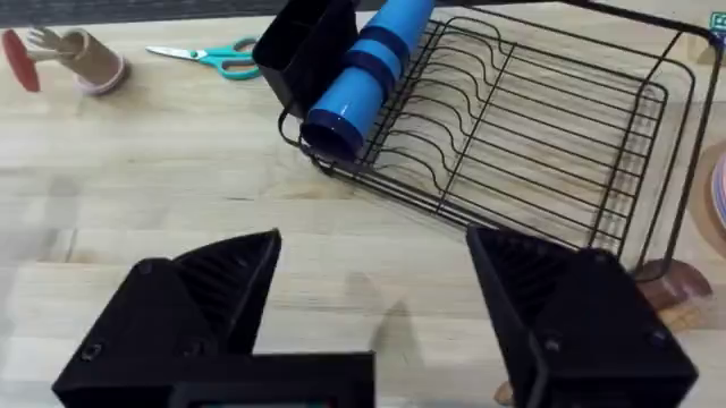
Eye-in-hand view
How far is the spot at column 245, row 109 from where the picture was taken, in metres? I'd estimate 0.590 metres.
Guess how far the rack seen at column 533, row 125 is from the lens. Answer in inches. 20.6 inches or so.
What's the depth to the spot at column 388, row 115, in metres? 0.553 metres.
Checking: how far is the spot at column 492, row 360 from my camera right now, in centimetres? The spot at column 492, row 360 sits about 42.5 centimetres away.
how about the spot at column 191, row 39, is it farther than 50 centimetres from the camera Yes
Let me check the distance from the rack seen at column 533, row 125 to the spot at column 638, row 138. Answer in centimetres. 12.1 centimetres
